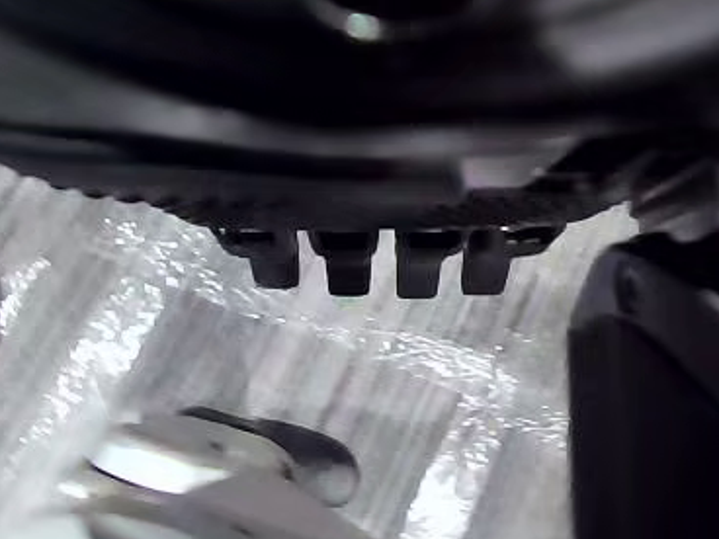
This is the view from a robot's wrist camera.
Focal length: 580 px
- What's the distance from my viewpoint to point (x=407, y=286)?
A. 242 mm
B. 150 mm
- B. 150 mm
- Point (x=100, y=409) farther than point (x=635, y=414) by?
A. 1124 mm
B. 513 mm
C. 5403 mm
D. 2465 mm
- B. 513 mm
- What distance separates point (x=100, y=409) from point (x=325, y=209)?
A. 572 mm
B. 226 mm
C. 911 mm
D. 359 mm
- A. 572 mm
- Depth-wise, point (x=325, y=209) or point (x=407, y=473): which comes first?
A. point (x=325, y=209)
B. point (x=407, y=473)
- A. point (x=325, y=209)
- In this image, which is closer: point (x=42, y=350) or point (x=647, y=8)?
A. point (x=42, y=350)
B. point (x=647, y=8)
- B. point (x=647, y=8)
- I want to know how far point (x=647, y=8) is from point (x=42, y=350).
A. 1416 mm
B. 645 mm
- B. 645 mm
